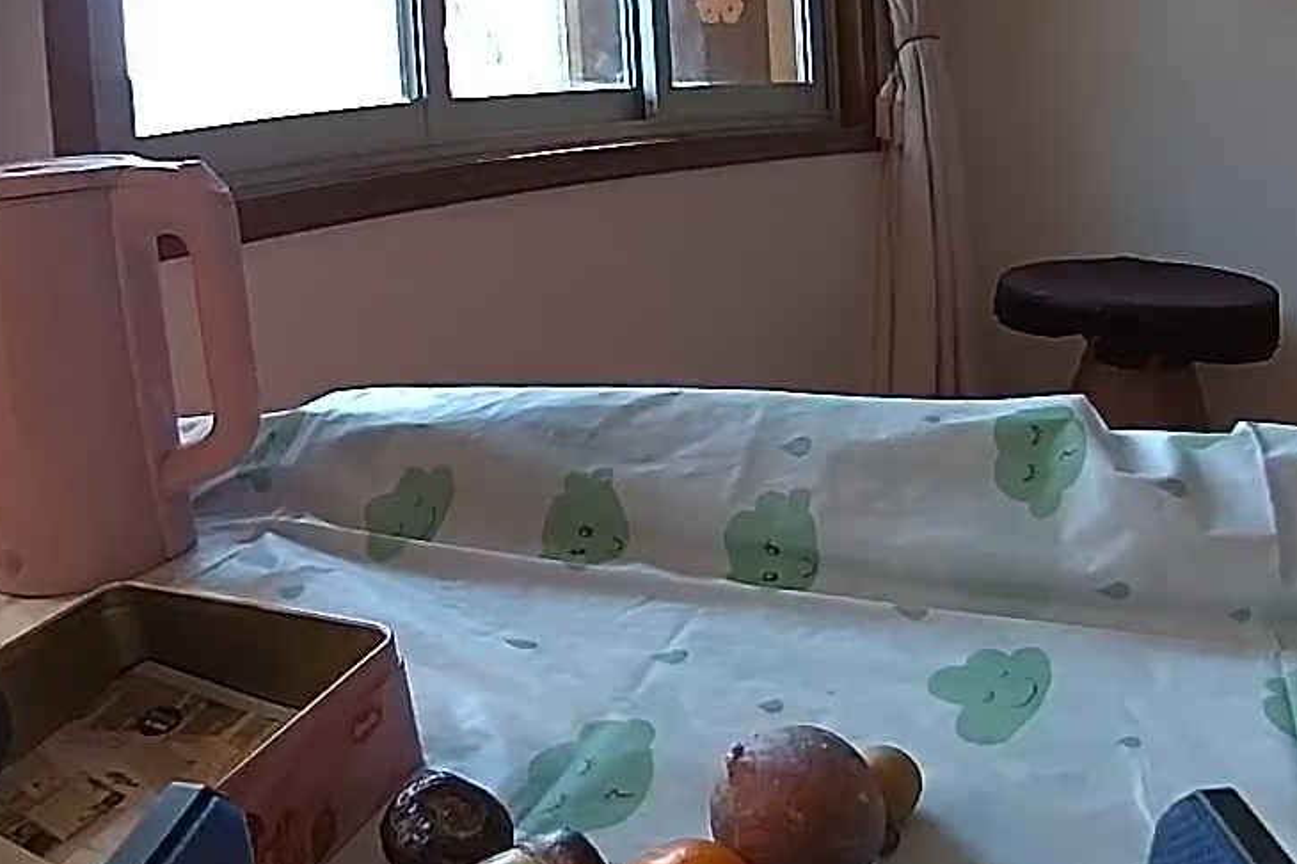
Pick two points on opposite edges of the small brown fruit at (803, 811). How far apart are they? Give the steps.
Actual size ≈ 4.1 cm
Edge pixels: (728, 845), (872, 781)
Apparent size = √((872 − 728)² + (845 − 781)²) = 158 px
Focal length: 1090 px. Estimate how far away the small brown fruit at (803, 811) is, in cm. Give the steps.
Distance = focal length × actual size ÷ apparent size = 1090 × 4.1 ÷ 158 = 28.3 cm
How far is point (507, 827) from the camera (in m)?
0.304
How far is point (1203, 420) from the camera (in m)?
2.135
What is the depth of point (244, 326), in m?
0.514
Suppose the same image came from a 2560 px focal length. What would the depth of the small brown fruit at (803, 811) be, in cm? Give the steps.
Distance = focal length × actual size ÷ apparent size = 2560 × 4.1 ÷ 158 = 66.4 cm
